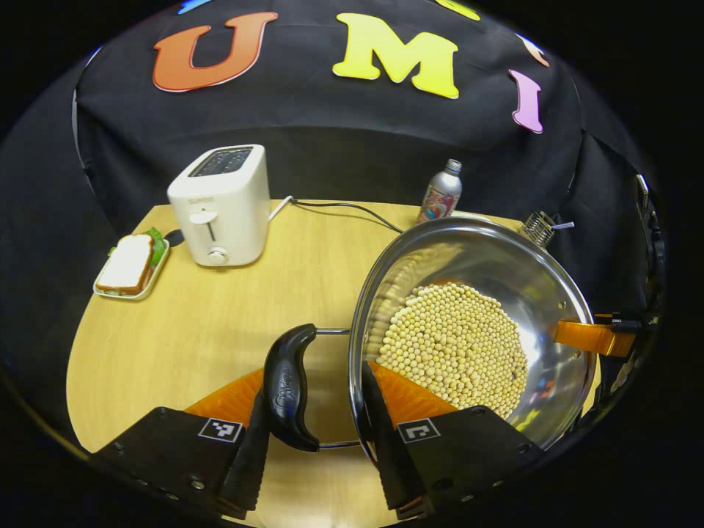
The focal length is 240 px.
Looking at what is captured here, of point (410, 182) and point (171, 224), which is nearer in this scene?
point (171, 224)

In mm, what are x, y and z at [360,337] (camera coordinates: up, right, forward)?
(-41, 5, 111)

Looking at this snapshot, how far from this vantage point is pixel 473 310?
20.5 cm

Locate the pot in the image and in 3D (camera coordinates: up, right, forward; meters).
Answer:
(468,330), at (-0.067, 0.108, 0.187)

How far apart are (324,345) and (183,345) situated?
0.608 feet

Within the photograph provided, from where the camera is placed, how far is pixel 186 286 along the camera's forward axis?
0.292 meters

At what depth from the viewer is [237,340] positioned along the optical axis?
254 mm

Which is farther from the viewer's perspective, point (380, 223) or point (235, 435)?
point (380, 223)

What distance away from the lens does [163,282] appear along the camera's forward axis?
284 millimetres

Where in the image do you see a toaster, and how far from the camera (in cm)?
(221,205), 24.7 cm

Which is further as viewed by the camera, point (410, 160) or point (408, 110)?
point (410, 160)

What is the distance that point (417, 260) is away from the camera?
0.610ft

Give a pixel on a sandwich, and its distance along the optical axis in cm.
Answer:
[127,264], 25.0 cm

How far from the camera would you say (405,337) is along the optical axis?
0.176 m

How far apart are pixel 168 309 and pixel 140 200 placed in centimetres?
47.1

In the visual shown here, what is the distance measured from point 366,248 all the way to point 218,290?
25.9 cm

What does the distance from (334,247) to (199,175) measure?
0.260 meters

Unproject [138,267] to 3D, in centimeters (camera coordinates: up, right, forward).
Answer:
(-0.4, -32.9, 25.4)

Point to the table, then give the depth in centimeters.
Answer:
(212, 323), 26.2 centimeters

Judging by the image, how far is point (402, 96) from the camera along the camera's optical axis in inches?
15.99

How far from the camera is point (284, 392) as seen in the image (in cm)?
9.1
